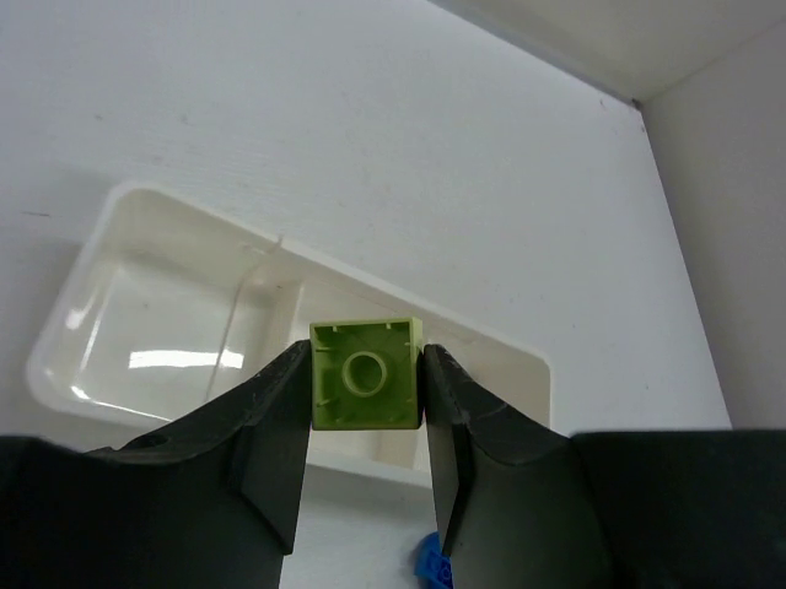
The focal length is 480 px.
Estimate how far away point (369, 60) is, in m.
0.39
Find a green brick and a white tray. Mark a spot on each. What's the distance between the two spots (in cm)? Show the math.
Green brick: pixel (364, 358), depth ≈ 13.9 cm
White tray: pixel (181, 300), depth ≈ 25.2 cm
Offset in the image plane ≈ 10.6 cm
Depth offset = 25.2 − 13.9 = 11.3 cm
Distance = √(offset in the image plane² + depth offset²) = √(10.6² + 11.3²) = 15.5 cm
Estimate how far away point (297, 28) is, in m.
0.35
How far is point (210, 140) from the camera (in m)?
0.29
